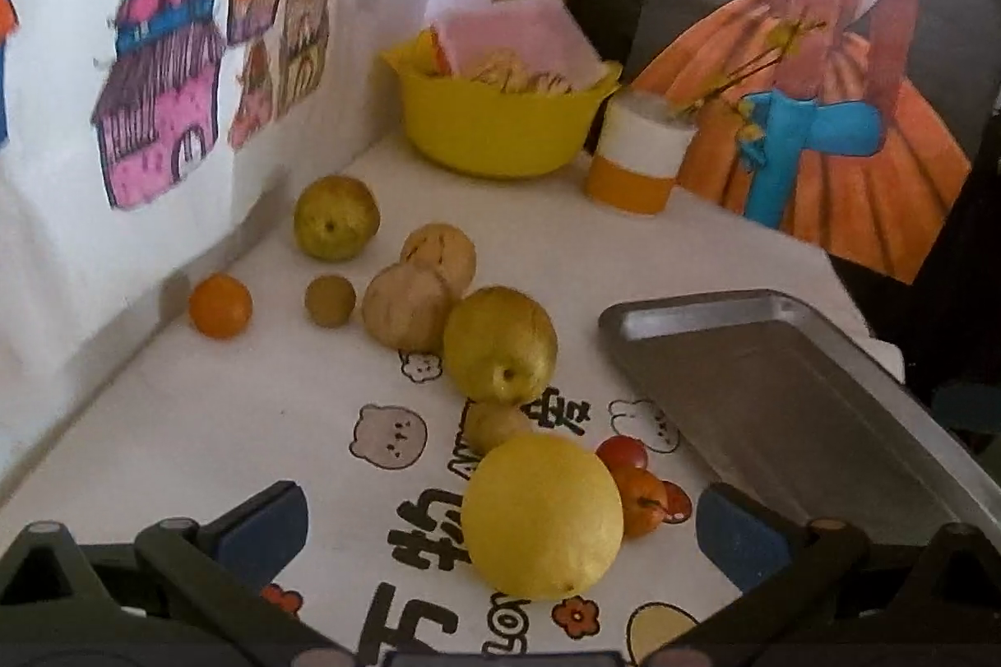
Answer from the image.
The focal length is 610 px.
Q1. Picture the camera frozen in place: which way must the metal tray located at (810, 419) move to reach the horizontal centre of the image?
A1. Left.

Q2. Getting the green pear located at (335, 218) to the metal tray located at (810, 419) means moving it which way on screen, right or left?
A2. Right.

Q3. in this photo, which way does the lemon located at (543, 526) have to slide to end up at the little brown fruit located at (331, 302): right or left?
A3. Left.

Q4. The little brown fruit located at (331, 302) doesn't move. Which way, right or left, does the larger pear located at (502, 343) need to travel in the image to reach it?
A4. Left.

